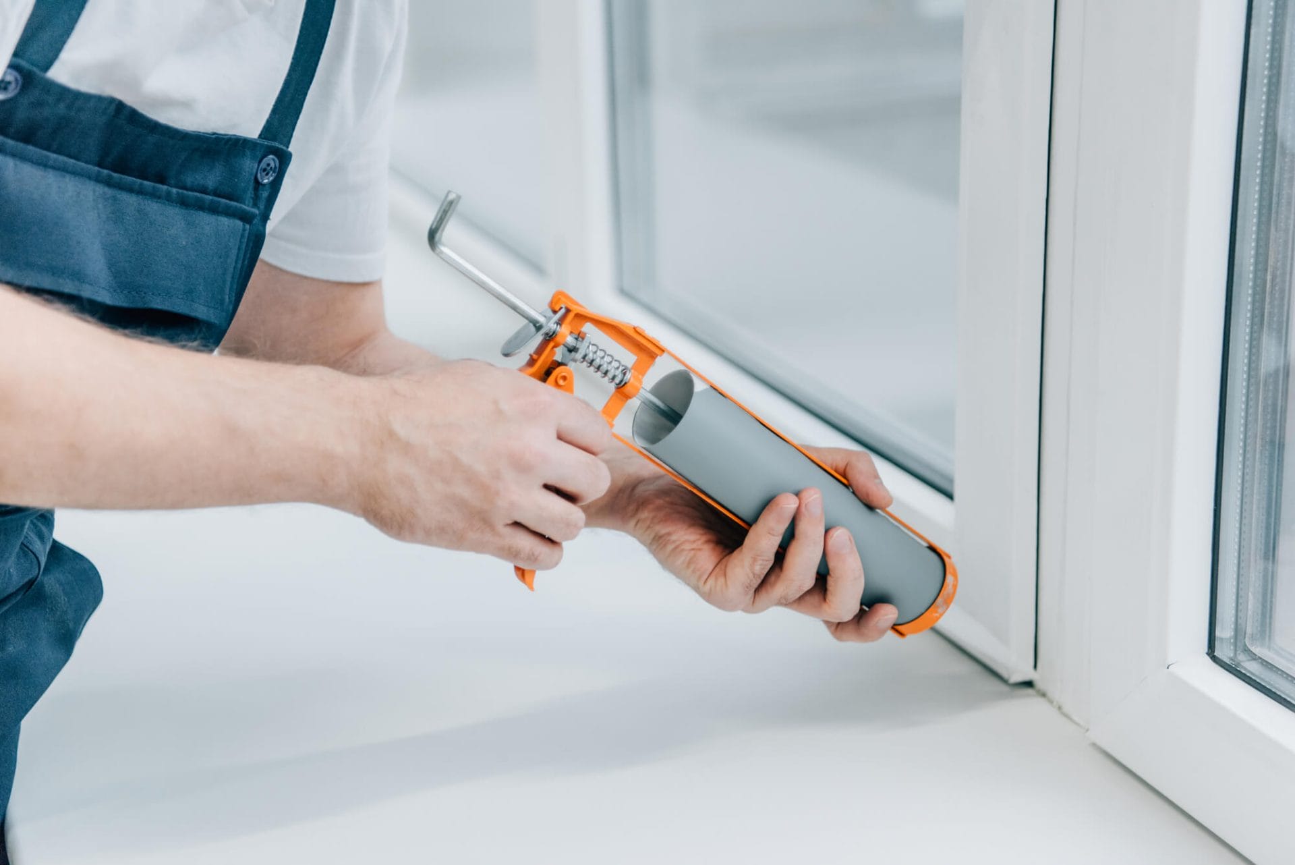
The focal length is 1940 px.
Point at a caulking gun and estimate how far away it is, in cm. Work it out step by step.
Position in the image: (715, 440)
Edges: (427, 242), (948, 604)
Span in the image = sqrt((948 - 427)^2 + (604 - 242)^2) = 634 px
Real span ≈ 37.1 cm
Depth = focal length * real span / span in the image = 1940 * 37.1 / 634 = 113.5 cm
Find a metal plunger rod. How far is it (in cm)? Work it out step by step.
Position in the image: (518, 301)
Edges: (430, 225), (676, 422)
Span in the image = sqrt((676 - 430)^2 + (422 - 225)^2) = 315 px
Real span ≈ 17.9 cm
Depth = focal length * real span / span in the image = 1940 * 17.9 / 315 = 110.2 cm
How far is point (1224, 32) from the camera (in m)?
1.02
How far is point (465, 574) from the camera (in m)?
1.44
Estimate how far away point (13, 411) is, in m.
0.97
